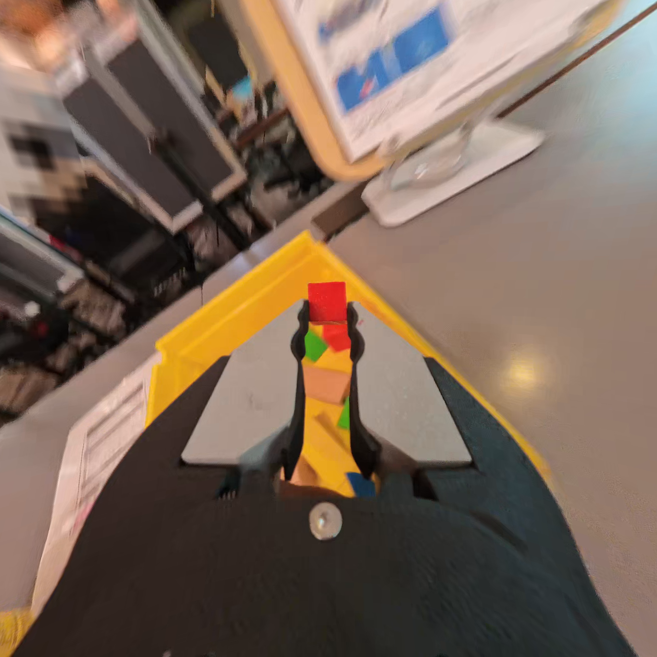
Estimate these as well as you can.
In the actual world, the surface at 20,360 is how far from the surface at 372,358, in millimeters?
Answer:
About 3053 mm.
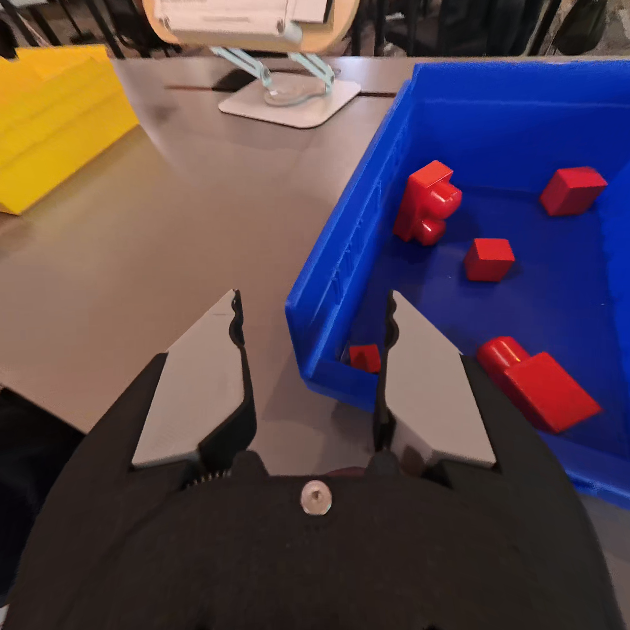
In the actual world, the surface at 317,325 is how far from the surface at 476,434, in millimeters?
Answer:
About 97 mm.
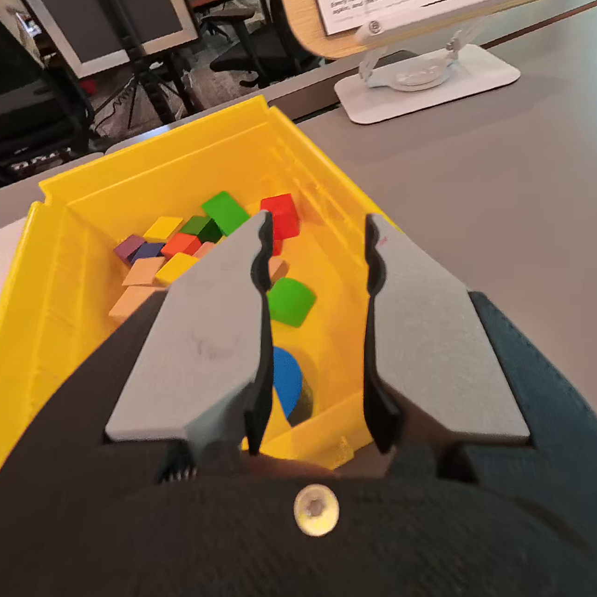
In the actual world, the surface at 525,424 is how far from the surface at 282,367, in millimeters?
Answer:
About 177 mm.
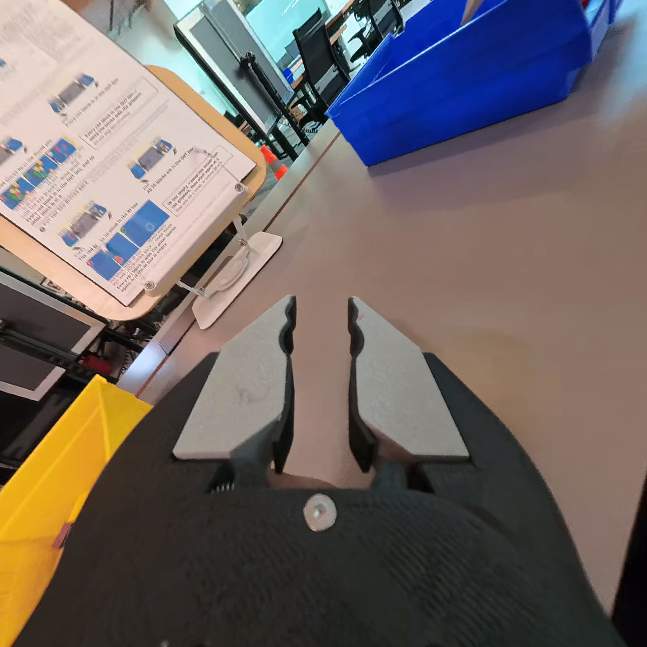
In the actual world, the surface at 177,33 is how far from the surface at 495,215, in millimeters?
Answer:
About 941 mm.
